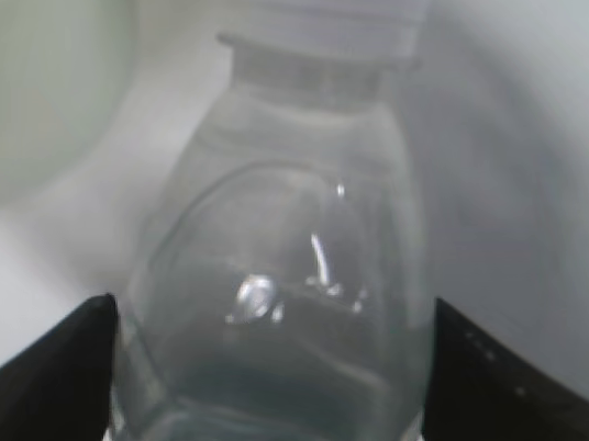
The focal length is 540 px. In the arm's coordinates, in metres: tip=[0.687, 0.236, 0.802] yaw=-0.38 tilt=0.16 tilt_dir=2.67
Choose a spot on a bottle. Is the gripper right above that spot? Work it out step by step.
Bottle: at (277, 326)
Where the gripper would land: (268, 297)
Error right in the image ≈ 0.003 m
Error up in the image ≈ -0.007 m
Image right, in the arm's axes = (cos(yaw), sin(yaw)) = (cos(-0.38), sin(-0.38)) = (0.929, -0.371)
Image up, in the arm's axes = (-sin(yaw), cos(yaw)) = (0.371, 0.929)
Move = error right × image right + error up × image up = 0.003 × (0.929, -0.371) + (-0.007) × (0.371, 0.929) = (0.000, -0.008) m
New position = tip + move = (0.687, 0.236) + (0.000, -0.008) = (0.687, 0.228) m
Length of the move = √(0.000² + (-0.008)²) = 0.008 m
Lined up (within 0.02 m)? 0.008 < 0.02, so yes
